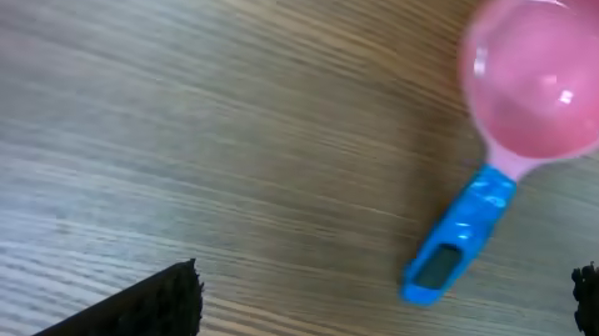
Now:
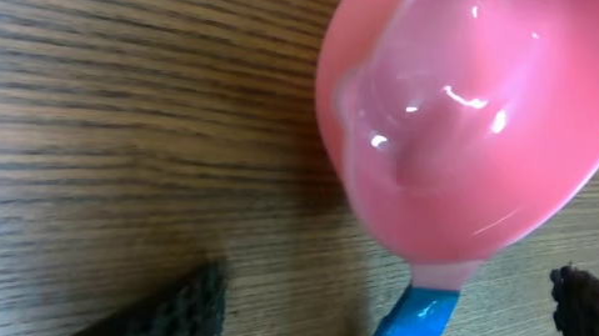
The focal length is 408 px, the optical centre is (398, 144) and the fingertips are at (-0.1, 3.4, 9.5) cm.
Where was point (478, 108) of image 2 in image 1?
[551, 82]
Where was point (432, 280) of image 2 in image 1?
[504, 164]
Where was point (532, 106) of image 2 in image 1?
[587, 92]
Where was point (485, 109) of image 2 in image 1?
[555, 84]
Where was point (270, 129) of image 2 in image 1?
[432, 67]
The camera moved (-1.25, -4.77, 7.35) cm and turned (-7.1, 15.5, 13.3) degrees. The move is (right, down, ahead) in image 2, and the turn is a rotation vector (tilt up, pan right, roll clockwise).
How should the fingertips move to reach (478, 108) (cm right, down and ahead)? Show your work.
Same point in image 1: (551, 82)
Lens distortion: small
Corrected for the turn = (551, 82) rotated by (7.1, -15.5, -13.3) degrees = (414, 14)
Parallax in y = 14 − 108 = -94 px
Pixels from centre = 14 − 144 = -130 px
Depth = (focal length × move down − pixels from centre × move ahead) / parallax = (408 × (-4.77) − (-130) × 7.35) / (-94) = (-1946.16 − (-955.5)) / (-94) = -990.66 / (-94) = 10.5 cm
Right of the camera = (x − centre x) × depth / focal length = (478 − 398) × 10.5 / 408 = 2.1 cm
Down from the camera = (y − centre y) × depth / focal length = (108 − 144) × 10.5 / 408 = -0.9 cm
From the fingertips = (right, down, depth) − fingertips = (2.1, -0.9, 10.5) − (-0.1, 3.4, 9.5) = (2.2, -4.3, 1.0) cm
Between the fingers? no
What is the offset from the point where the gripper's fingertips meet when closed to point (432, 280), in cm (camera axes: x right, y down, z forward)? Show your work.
Same point in image 1: (504, 164)
Lens distortion: small
Corrected for the turn = (504, 164) rotated by (7.1, -15.5, -13.3) degrees = (388, 102)
Parallax in y = 102 − 280 = -178 px
Pixels from centre = 102 − 144 = -42 px
Depth = (focal length × move down − pixels from centre × move ahead) / parallax = (408 × (-4.77) − (-42) × 7.35) / (-178) = (-1946.16 − (-308.7)) / (-178) = -1637.46 / (-178) = 9.2 cm
Right of the camera = (x − centre x) × depth / focal length = (432 − 398) × 9.2 / 408 = 0.8 cm
Down from the camera = (y − centre y) × depth / focal length = (280 − 144) × 9.2 / 408 = 3.1 cm
From the fingertips = (right, down, depth) − fingertips = (0.8, 3.1, 9.2) − (-0.1, 3.4, 9.5) = (0.9, -0.3, -0.3) cm
Between the fingers? yes
